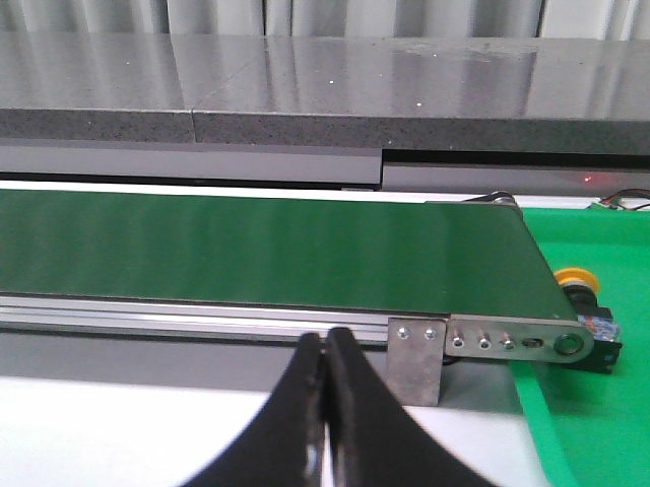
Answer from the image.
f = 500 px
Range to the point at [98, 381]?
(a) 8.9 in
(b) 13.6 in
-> (b)
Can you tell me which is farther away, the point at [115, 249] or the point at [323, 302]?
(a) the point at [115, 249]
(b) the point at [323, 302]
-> (a)
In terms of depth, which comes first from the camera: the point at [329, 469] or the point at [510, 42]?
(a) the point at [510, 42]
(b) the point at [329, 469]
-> (b)
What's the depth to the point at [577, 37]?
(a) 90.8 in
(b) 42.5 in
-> (b)
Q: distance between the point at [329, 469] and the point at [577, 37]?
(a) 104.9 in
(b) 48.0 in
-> (b)
